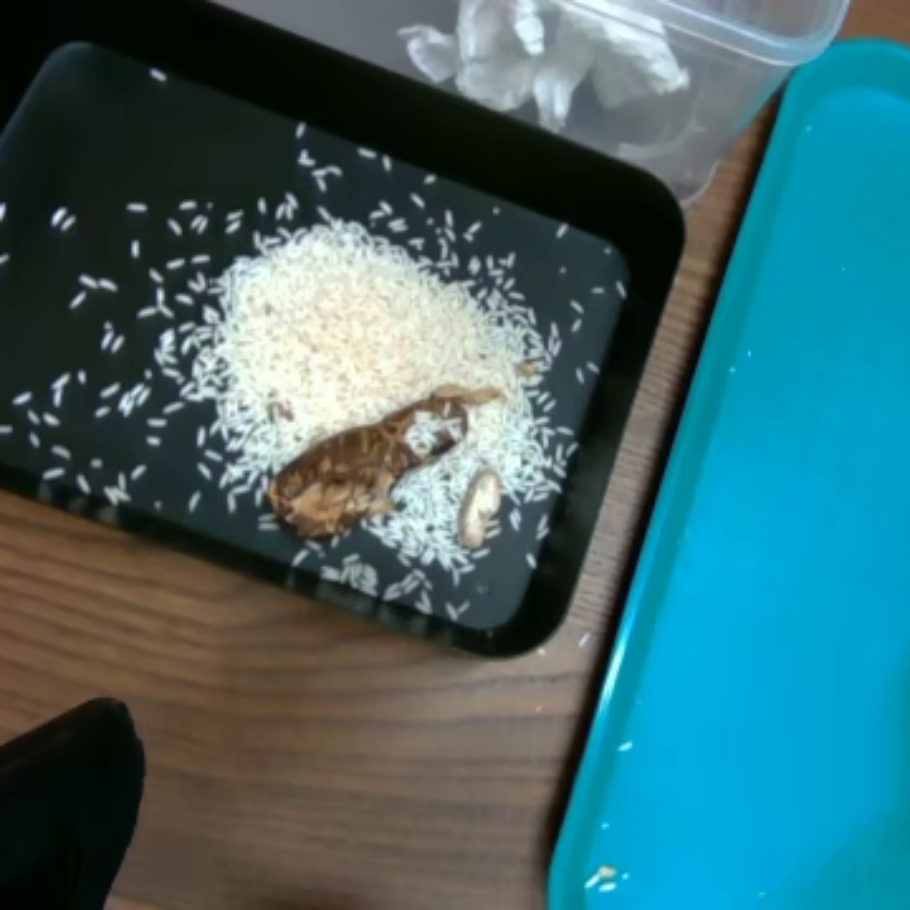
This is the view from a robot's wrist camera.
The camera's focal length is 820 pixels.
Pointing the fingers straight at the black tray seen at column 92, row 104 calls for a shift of 6.8 inches left and 2.2 inches up.
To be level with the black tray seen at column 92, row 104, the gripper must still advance 10.7 inches.
